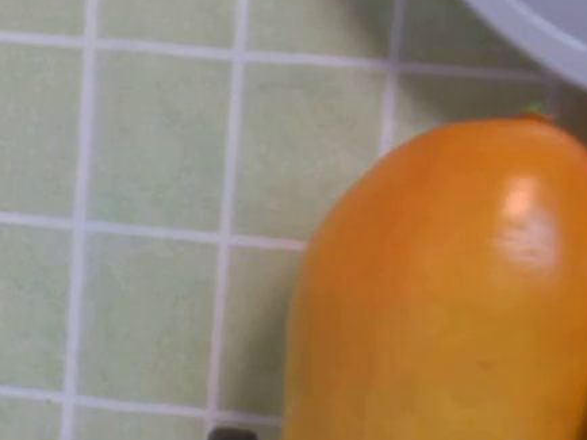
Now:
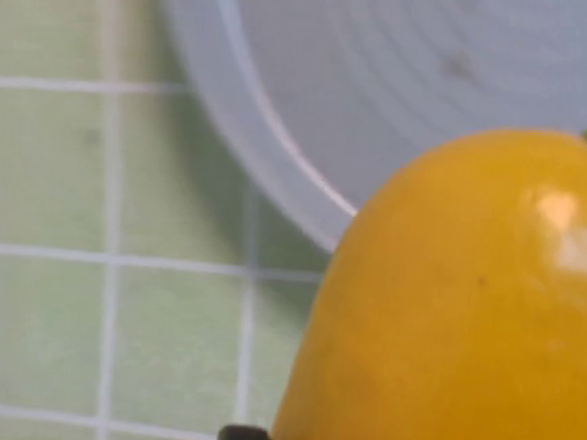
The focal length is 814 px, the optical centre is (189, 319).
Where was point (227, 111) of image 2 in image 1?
out of view
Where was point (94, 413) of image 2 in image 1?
[215, 228]
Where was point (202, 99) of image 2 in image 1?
out of view
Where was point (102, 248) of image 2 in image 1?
[228, 43]
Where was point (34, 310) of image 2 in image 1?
[148, 117]
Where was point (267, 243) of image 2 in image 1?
[414, 32]
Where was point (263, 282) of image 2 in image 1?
[405, 77]
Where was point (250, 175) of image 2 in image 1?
out of view
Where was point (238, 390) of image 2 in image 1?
hidden
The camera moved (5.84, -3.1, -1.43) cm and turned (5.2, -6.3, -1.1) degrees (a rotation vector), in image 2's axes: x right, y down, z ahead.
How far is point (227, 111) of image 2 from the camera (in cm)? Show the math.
In image 1: out of view, so can't triangulate
Estimated depth ≈ 21.4 cm
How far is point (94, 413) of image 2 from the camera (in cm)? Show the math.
In image 1: (215, 228)
Lens distortion: small
Without the rotation = (215, 228) rotated by (-5.2, 6.3, 1.1) degrees = (306, 303)
Disparity in x = 306 - 94 = 212 px
Pixels from centre = 306 - 189 = 117 px
Depth = (focal length * move right - pixels from centre * move ahead) / disparity = (814 * 5.84 - 117 * (-1.43)) / 212 = (4753.76 - (-167.31)) / 212 = 4921.07 / 212 = 23.2 cm
